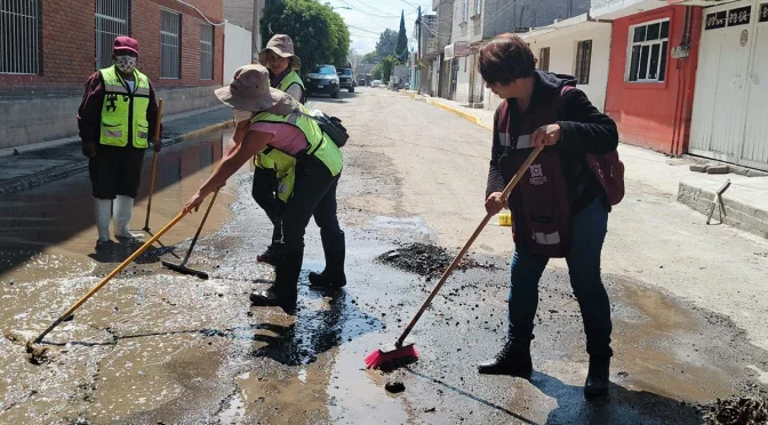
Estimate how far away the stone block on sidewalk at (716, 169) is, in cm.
1134.4
